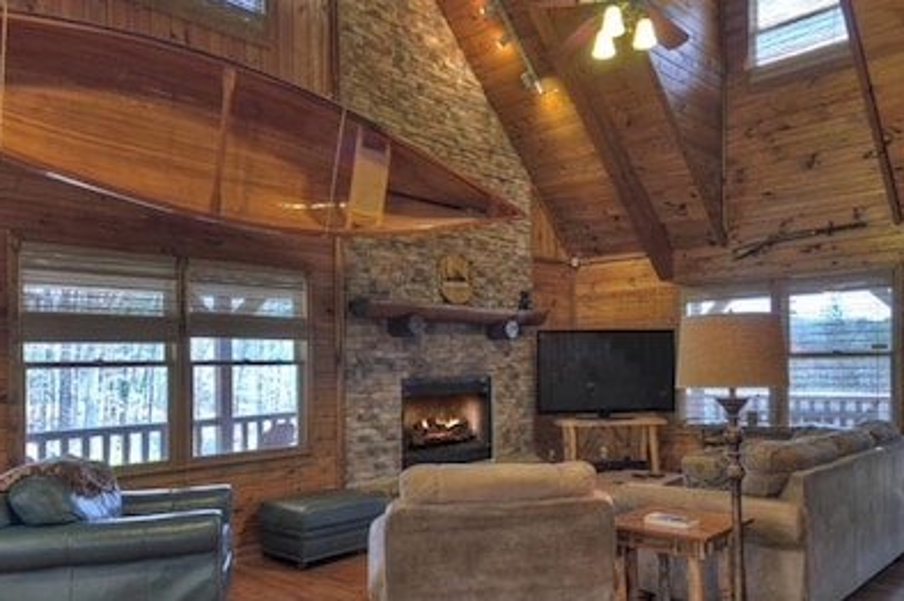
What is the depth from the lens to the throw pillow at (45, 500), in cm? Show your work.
Edges: (6, 500), (75, 500)
Physical size across the line of sight ≈ 31.3 cm
Size in the image = 75 - 6 = 69 px
Focal length ≈ 700 px
Depth = focal length * physical size / size in the image = 700 * 31.3 / 69 = 317.5 cm
